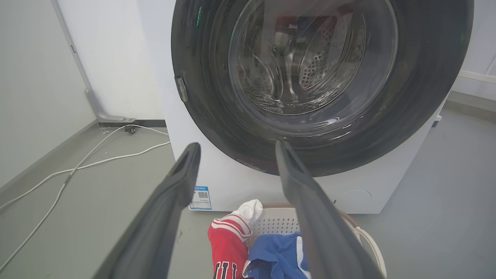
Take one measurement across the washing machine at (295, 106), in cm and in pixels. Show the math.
Actual size ≈ 54.6 cm
Endpoints: (162, 106), (441, 106)
Size in pixels = 441 - 162 = 279 px
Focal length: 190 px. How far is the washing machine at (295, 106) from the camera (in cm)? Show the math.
Distance from the camera = focal length · actual size / size in pixels = 190 · 54.6 / 279 = 37.2 cm
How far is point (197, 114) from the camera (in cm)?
38.3
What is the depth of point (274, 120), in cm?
45.5
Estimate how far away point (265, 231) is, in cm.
52.1
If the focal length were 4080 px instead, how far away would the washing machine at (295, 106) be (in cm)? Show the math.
Distance from the camera = focal length · actual size / size in pixels = 4080 · 54.6 / 279 = 798.5 cm
